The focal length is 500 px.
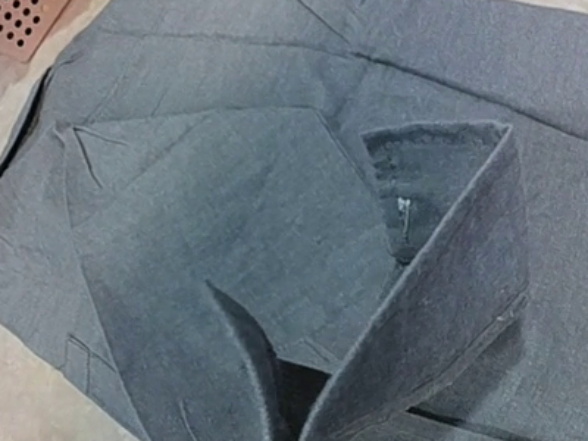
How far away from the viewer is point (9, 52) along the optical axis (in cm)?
44.1

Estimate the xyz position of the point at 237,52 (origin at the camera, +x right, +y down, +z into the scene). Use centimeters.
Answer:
(-4.0, -11.9, 34.1)

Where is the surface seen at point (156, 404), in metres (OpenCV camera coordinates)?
(-0.081, 0.109, 0.276)

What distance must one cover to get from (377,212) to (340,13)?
14.8cm

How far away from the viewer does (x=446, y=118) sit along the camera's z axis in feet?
0.878

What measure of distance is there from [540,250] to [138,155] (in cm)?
26.0

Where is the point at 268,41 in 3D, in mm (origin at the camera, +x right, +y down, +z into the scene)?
(-17, -124, 335)

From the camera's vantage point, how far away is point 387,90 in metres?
0.288

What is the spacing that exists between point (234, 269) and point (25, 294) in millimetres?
185

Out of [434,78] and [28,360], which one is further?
[28,360]

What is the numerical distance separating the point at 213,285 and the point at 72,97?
217 mm

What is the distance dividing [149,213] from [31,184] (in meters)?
0.130

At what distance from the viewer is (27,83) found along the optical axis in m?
0.455

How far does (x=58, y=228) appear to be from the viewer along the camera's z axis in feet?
1.115

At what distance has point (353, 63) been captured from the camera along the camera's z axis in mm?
303

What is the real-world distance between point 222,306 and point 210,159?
0.312 feet

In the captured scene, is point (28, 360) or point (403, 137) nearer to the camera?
point (403, 137)

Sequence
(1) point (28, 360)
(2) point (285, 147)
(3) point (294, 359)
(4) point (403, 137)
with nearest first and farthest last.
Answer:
1. (3) point (294, 359)
2. (4) point (403, 137)
3. (2) point (285, 147)
4. (1) point (28, 360)

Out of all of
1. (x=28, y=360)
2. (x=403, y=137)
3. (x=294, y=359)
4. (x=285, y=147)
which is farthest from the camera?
(x=28, y=360)

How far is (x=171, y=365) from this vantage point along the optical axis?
0.911 feet

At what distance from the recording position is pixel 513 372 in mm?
215

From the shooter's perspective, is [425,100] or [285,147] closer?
[425,100]

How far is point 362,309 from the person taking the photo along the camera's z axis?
241 millimetres
